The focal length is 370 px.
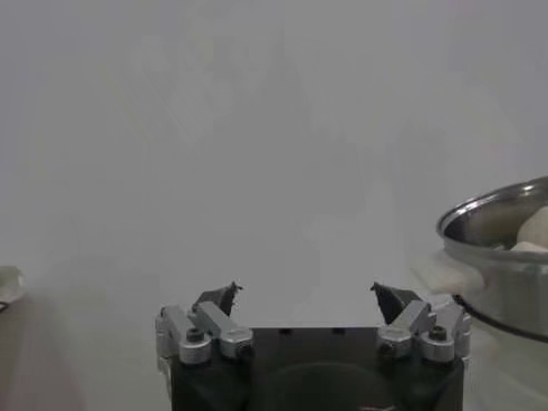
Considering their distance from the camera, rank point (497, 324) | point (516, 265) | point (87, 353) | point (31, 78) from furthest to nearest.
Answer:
1. point (87, 353)
2. point (31, 78)
3. point (497, 324)
4. point (516, 265)

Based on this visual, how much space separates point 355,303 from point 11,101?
0.683 m

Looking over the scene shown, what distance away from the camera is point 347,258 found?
661mm

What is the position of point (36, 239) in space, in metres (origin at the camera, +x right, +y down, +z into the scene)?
(-0.411, 0.059, 0.644)

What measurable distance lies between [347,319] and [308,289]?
96 mm

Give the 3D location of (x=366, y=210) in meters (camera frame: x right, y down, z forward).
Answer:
(0.165, 0.009, 0.648)

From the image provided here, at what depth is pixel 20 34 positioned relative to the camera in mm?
599

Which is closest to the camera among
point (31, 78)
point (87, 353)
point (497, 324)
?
point (497, 324)

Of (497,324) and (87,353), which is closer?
(497,324)

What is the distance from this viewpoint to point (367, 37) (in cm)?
60.6

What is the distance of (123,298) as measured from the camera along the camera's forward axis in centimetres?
66.5

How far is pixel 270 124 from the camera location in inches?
24.61

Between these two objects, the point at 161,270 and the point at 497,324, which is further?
the point at 161,270

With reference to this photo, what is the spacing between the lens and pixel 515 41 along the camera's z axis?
1.976ft

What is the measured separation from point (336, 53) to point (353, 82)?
55 mm

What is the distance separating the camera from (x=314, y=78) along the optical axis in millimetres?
615

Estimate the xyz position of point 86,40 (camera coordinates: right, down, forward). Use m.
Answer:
(-0.304, -0.267, 0.603)

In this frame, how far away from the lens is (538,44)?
60.2 centimetres

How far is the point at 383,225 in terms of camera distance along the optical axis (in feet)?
2.138

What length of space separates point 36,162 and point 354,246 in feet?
1.852

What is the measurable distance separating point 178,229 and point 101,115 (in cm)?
22.8

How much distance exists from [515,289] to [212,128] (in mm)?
493

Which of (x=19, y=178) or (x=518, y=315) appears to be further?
(x=19, y=178)
